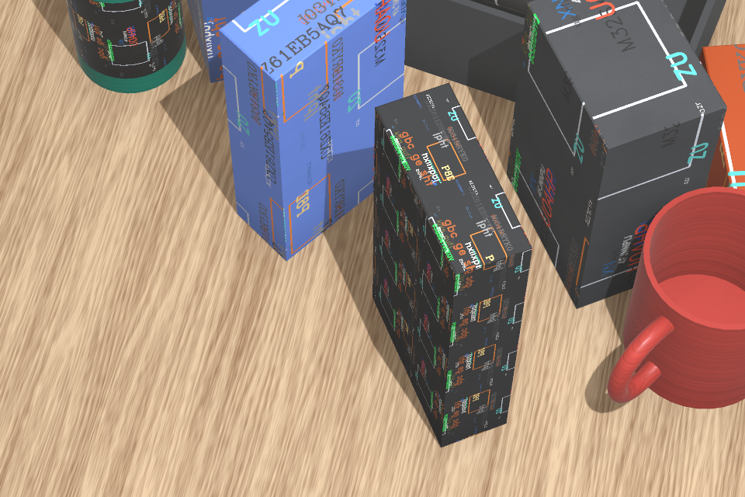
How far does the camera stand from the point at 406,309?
1.045 meters

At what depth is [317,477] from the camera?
1.070 m

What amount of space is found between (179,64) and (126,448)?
0.782 ft

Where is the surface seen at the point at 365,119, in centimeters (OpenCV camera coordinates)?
(-0.3, -6.7, 108.2)

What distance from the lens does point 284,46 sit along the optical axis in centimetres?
98.9

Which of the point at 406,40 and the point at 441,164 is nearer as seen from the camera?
the point at 441,164

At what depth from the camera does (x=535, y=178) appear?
1108 mm

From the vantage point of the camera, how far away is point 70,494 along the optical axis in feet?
3.493

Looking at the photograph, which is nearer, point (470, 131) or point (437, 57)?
point (470, 131)

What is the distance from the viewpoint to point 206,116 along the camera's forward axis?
117.8 centimetres

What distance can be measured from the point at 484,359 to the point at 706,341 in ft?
0.368

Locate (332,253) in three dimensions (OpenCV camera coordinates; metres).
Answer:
(-0.022, 0.003, 1.135)

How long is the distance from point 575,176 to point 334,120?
12.5cm

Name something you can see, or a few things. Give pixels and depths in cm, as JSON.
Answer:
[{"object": "box", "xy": [607, 133], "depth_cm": 98.2}]

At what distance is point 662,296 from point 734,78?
0.545 feet

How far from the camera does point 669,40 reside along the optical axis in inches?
39.69

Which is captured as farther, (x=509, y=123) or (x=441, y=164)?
(x=509, y=123)

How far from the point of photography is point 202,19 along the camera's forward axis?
44.81 inches
